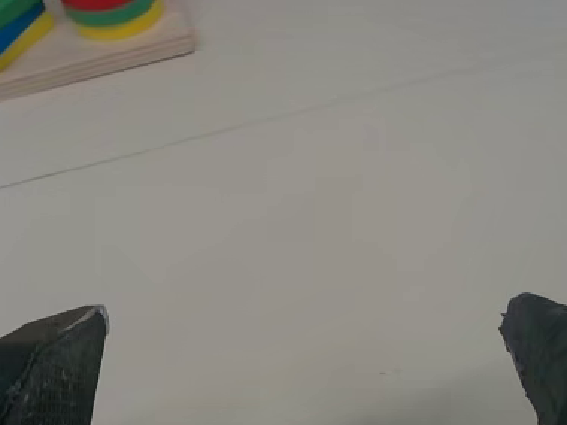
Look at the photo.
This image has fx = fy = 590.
[request] Nearer to camera: the point at <69, 190>, or the point at <357, 409>?
1: the point at <357, 409> 2: the point at <69, 190>
[reply] 1: the point at <357, 409>
[request] Looking at this photo, is the point at <548, 322> farther from the camera than the point at <412, 79>?
1: Yes 2: No
[reply] 2: No
[request] What's the distance from my viewpoint to the point at <343, 108>?
1: 10.8 inches 2: 6.2 inches 3: 3.6 inches 4: 18.9 inches
[reply] 1: 10.8 inches
[request] How much distance separates the camera from the point at <84, 184>?
1: 6.2 inches 2: 3.9 inches 3: 16.0 inches 4: 10.0 inches
[reply] 4: 10.0 inches
[request] Could you tell me how far apart the point at <99, 18> and the point at <357, 409> really are?
1: 9.3 inches 2: 14.2 inches
[reply] 1: 9.3 inches
[request] Distance of the point at <99, 18> from camera < 8 inches?
1: No 2: Yes
[reply] 1: No
[request] How far from the point at <548, 322> is the point at <343, 108>?
1: 1.7 inches 2: 4.7 inches 3: 2.8 inches 4: 7.8 inches
[reply] 4: 7.8 inches
